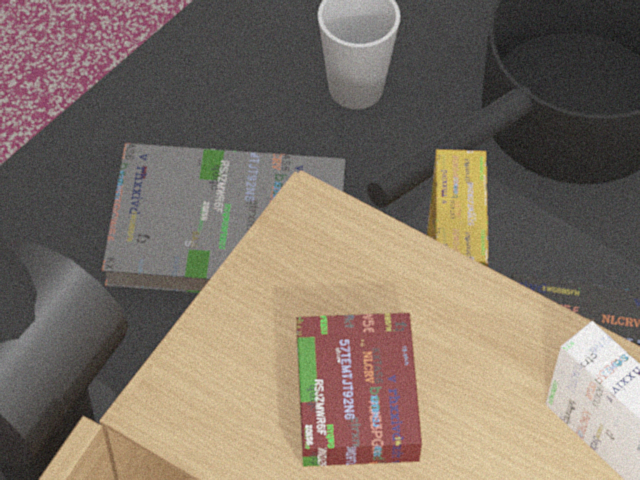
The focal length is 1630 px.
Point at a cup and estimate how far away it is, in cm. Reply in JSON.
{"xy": [357, 63], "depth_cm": 134.3}
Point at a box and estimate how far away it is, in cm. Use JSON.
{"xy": [357, 390], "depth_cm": 99.2}
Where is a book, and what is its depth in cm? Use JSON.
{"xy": [193, 210], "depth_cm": 132.1}
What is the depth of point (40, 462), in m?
1.134
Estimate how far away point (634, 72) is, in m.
1.427
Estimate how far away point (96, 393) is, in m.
1.217
